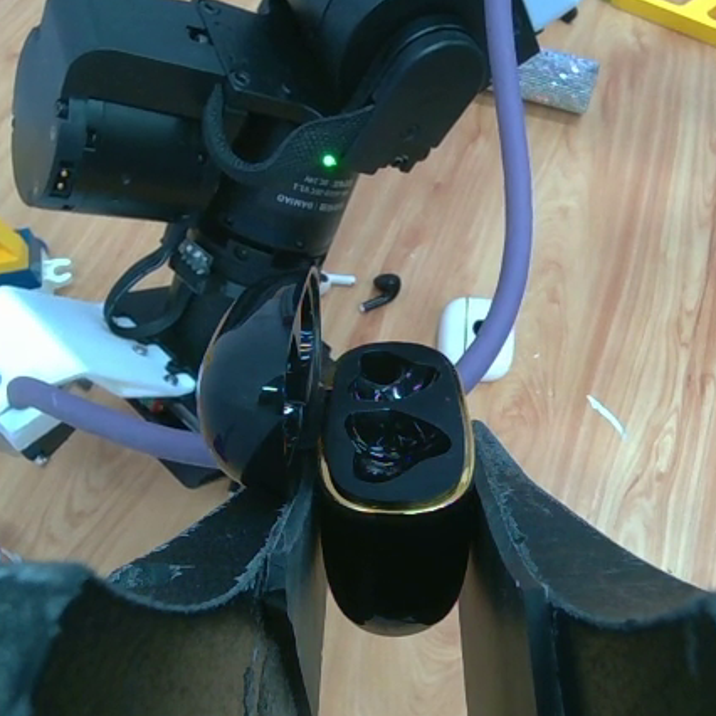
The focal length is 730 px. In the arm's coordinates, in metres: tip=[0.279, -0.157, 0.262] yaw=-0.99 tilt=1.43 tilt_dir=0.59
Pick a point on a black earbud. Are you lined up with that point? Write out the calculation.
Black earbud: pixel (389, 283)
Spot straight below the gripper: (397, 433)
Error right in the image ~ -0.013 m
Error up in the image ~ 0.212 m
Image right, in the arm's axes = (cos(yaw), sin(yaw)) = (cos(-0.99), sin(-0.99)) = (0.549, -0.836)
Image up, in the arm's axes = (-sin(yaw), cos(yaw)) = (0.836, 0.549)
Move = error right * image right + error up * image up = -0.013 * (0.549, -0.836) + 0.212 * (0.836, 0.549) = (0.170, 0.127) m
New position = tip + move = (0.279, -0.157) + (0.170, 0.127) = (0.449, -0.030) m
Length of the move = sqrt(0.170**2 + 0.127**2) = 0.212 m
Lined up (within 0.02 m)? 0.212 >= 0.02, so no
